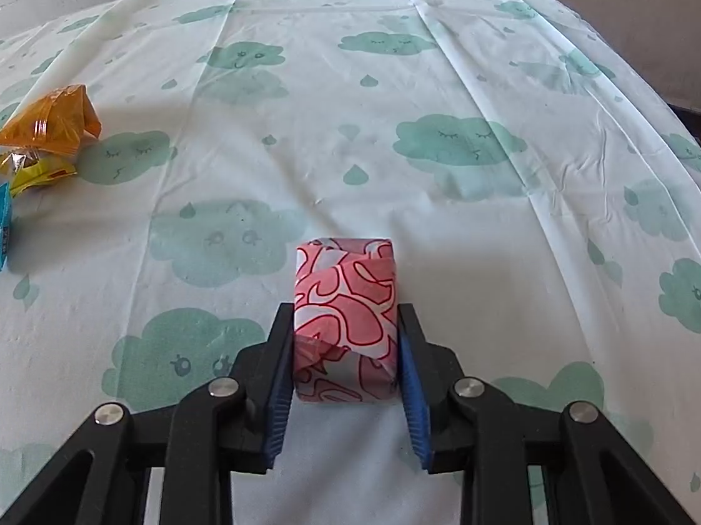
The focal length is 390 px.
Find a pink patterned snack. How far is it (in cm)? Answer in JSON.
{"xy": [345, 279], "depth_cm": 11.1}
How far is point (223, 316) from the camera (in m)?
0.130
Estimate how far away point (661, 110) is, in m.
0.236
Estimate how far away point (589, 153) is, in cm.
19.1
